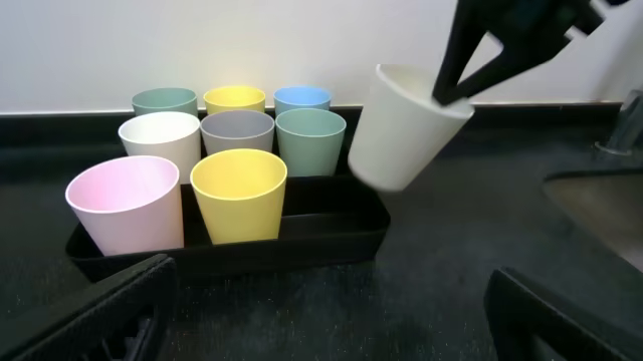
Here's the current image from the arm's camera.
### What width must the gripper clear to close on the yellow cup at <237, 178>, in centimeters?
6.3 cm

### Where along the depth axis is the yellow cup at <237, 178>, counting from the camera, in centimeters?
29.0 cm

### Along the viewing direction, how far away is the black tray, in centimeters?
34.1 cm

